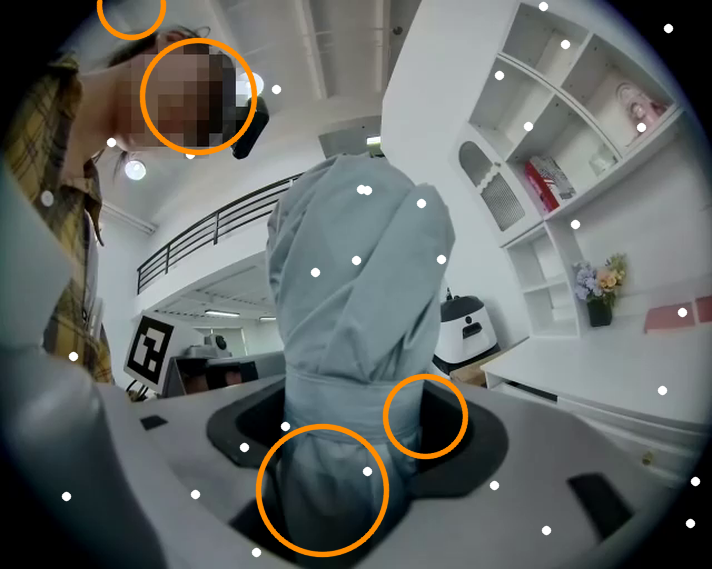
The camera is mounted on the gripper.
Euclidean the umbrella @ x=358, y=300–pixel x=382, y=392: 1.7 inches.
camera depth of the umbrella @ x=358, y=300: 2.7 inches.
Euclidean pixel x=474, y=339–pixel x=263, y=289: 163.1 inches.
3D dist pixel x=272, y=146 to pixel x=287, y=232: 164.9 inches.
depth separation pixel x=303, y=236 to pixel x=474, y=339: 35.7 inches.
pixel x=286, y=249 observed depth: 3.1 inches.
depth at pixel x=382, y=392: 2.6 inches.
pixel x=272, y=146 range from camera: 102.3 inches.
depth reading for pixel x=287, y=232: 3.0 inches.
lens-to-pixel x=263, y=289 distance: 147.9 inches.
